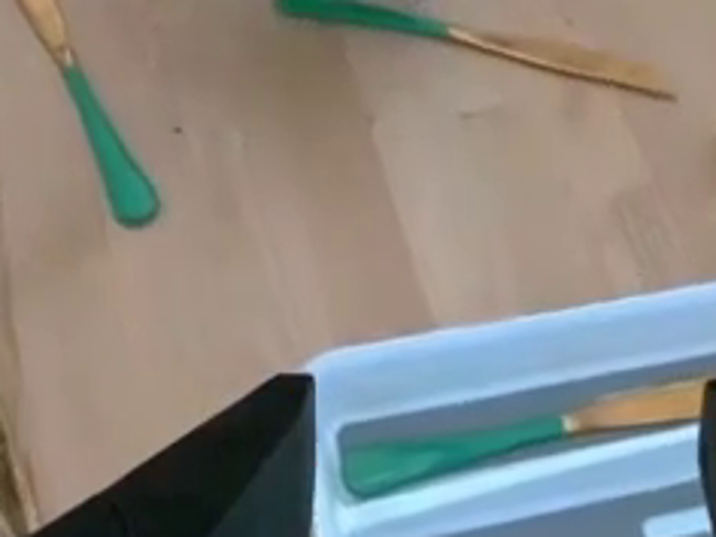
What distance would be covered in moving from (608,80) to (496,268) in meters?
0.14

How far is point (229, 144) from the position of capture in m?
0.52

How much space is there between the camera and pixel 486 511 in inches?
16.84

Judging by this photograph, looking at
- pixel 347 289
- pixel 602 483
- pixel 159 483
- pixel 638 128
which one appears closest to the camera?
pixel 159 483

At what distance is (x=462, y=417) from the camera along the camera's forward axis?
0.45 metres

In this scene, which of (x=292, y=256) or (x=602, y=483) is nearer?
(x=602, y=483)

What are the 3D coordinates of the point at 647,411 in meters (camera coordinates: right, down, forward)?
(0.135, 0.066, 0.452)

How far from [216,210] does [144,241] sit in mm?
38

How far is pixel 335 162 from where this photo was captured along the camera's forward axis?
515 mm

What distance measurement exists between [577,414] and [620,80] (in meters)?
0.20

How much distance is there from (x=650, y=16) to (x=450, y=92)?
0.14 m

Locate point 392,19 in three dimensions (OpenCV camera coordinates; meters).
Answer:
(0.021, -0.142, 0.558)

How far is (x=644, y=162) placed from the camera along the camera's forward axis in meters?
0.53

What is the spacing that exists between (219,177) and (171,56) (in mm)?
84

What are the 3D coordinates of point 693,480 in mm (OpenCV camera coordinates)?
(152, 96, 439)

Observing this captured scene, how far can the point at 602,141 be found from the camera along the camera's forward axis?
0.53m

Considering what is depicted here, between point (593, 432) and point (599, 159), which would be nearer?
point (593, 432)

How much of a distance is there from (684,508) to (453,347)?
0.13 m

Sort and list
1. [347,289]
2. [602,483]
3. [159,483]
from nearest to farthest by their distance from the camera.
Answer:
1. [159,483]
2. [602,483]
3. [347,289]

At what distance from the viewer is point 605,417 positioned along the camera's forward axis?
449 mm

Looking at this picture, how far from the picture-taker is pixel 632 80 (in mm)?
549

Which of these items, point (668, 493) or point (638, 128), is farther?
point (638, 128)

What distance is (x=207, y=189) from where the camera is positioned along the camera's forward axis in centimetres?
50.3
